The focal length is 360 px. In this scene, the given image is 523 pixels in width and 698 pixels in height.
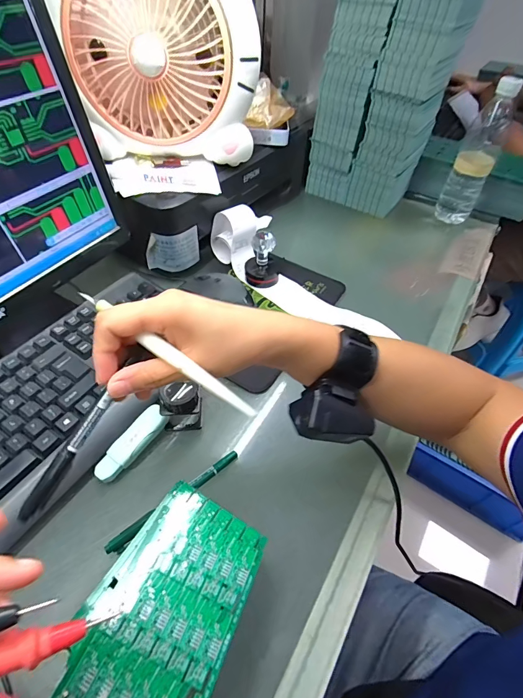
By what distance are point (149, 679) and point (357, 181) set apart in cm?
74.9

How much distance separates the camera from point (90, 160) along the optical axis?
1.411ft

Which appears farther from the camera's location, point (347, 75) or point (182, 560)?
point (347, 75)

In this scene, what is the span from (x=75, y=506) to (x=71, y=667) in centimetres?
13.3

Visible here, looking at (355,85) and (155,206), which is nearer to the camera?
(155,206)

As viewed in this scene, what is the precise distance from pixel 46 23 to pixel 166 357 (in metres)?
0.37

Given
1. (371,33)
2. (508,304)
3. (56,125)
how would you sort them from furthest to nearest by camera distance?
(508,304) → (371,33) → (56,125)

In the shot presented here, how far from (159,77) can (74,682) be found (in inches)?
22.77

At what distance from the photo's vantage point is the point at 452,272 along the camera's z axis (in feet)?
1.98

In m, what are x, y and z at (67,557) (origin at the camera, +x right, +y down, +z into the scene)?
(-0.168, 0.180, 0.315)

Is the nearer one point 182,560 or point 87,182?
point 182,560

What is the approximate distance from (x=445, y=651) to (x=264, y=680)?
0.29m

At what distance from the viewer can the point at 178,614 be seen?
0.814 feet

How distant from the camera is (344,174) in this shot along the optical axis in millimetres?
701

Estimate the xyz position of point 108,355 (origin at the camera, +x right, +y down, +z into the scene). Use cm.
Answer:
(-10.0, 0.4, 23.7)

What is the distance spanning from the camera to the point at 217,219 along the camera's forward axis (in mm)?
574

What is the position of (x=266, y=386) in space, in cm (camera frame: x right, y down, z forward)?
(0.6, 4.5, 43.1)

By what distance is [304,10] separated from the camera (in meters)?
1.40

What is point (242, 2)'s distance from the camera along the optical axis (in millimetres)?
425

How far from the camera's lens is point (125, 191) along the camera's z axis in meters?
0.48

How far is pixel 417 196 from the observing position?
2.438 feet

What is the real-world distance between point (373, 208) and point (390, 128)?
138 millimetres

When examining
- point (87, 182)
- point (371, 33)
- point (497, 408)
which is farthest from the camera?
point (371, 33)
